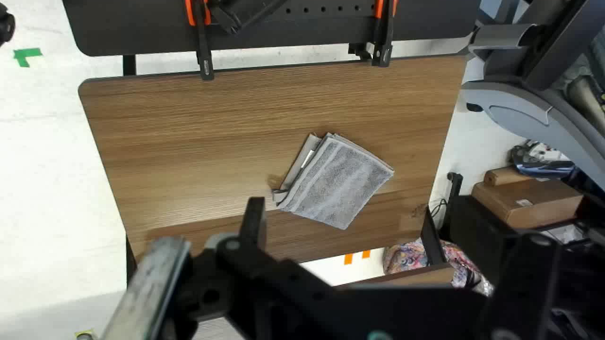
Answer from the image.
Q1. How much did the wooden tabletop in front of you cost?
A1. Can't tell from the photo

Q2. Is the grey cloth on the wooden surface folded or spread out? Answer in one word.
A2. Folded

Q3. Determine whether pixel 415,98 is positioned farther from the camera than pixel 234,85. Write 1 for yes and 0 for no.
A3. 1

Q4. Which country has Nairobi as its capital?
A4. Kenya

Q5. Check the photo: how much farther is the towel at 338,182 than pixel 388,60 in millimetres? Digits only.
A5. 139

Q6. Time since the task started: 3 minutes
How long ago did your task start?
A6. 3 minutes ago

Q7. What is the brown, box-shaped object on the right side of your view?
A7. A cardboard box

